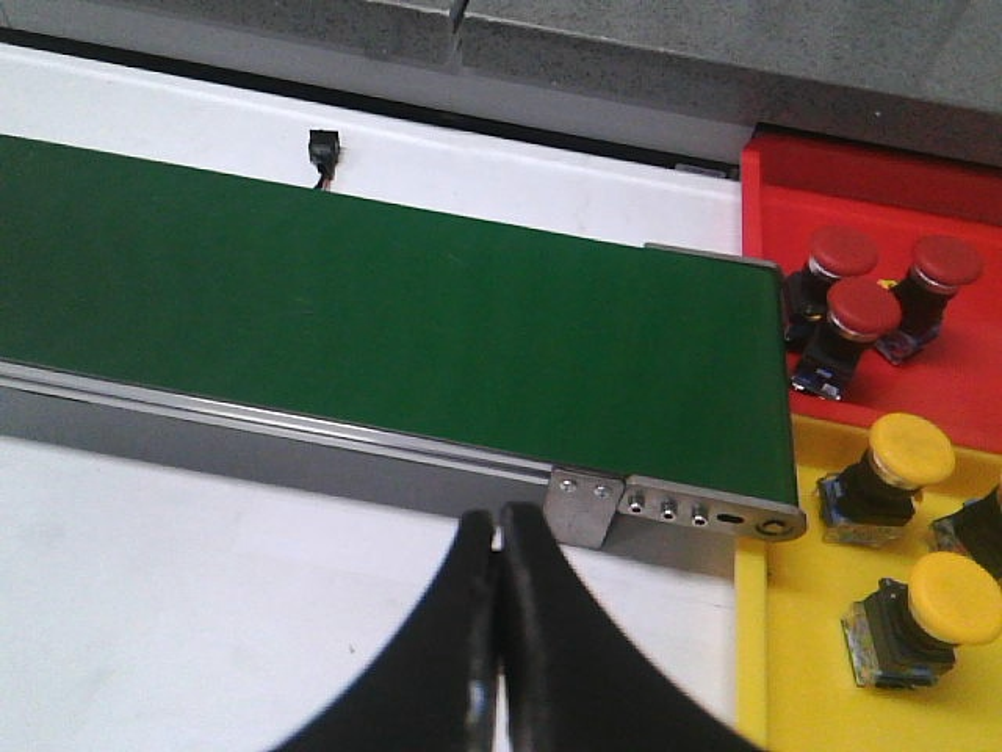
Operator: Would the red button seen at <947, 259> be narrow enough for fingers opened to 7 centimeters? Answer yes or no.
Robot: Yes.
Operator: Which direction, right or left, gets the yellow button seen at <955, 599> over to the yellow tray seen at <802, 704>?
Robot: left
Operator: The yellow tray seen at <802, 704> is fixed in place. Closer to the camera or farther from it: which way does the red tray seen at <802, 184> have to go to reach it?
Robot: closer
